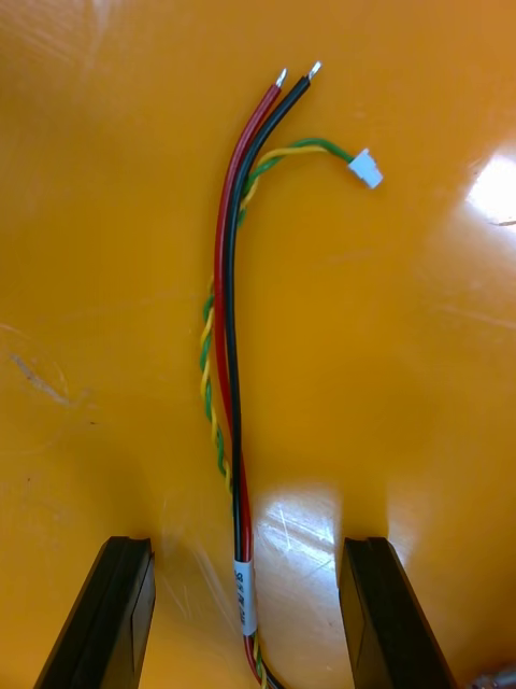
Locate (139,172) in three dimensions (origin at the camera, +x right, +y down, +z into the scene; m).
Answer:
(-0.020, -0.031, 0.077)

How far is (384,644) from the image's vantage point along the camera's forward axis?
7.1cm

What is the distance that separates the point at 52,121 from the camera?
75 millimetres

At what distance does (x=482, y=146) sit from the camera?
72 mm

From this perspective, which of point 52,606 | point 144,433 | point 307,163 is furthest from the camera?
point 52,606

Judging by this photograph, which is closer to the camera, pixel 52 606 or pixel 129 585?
pixel 129 585

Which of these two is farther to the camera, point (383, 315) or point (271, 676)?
point (271, 676)

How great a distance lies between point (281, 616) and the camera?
11.1 cm

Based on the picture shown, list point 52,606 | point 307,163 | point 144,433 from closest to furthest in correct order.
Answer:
1. point 307,163
2. point 144,433
3. point 52,606

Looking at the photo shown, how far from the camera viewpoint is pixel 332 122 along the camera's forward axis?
0.236 feet

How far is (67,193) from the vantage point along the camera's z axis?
0.259 feet

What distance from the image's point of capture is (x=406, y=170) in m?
0.07

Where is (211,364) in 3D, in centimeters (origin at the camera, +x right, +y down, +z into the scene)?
(-0.8, 0.4, 8.8)

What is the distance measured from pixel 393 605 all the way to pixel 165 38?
4.28 inches

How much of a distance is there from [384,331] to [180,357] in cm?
4.2

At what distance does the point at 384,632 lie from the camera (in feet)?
0.24

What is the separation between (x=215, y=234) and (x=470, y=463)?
73 millimetres

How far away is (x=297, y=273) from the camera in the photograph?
81mm

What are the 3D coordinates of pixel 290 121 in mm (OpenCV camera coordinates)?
(7, -38, 72)

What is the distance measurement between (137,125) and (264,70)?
2.4 cm

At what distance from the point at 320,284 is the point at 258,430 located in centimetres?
3.4

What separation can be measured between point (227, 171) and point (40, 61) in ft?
0.12

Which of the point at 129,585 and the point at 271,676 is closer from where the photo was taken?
the point at 129,585
